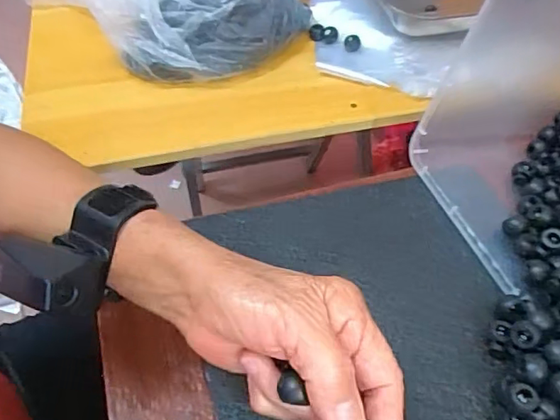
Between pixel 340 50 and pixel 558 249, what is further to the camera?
pixel 340 50

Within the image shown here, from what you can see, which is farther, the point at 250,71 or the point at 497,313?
the point at 250,71

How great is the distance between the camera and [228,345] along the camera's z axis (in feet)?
0.850

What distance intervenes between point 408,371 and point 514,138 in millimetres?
245

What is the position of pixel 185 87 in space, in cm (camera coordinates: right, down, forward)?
(-9.3, -12.0, 50.9)

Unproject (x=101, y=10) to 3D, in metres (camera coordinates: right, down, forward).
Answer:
(-0.162, -0.180, 0.465)

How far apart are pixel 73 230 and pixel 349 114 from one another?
0.295 m

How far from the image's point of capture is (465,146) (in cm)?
44.1

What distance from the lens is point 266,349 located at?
9.33 inches

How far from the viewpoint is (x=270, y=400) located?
0.258 metres

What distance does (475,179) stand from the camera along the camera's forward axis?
1.407ft

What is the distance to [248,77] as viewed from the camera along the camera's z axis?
52.4 cm

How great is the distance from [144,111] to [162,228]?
25.2 centimetres

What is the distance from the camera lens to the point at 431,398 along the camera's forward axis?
1.029 feet

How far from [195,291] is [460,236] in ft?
0.731

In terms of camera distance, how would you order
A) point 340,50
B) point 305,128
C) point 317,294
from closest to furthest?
point 317,294 → point 305,128 → point 340,50

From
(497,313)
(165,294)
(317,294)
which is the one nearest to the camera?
(317,294)

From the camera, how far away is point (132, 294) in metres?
0.287

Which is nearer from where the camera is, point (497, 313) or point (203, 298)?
point (203, 298)

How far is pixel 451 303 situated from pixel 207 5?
1.155 ft

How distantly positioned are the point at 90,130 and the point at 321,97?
8.87 inches

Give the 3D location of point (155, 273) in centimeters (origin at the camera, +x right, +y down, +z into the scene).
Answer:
(-6.6, 3.3, 27.0)

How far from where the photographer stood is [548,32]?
493mm
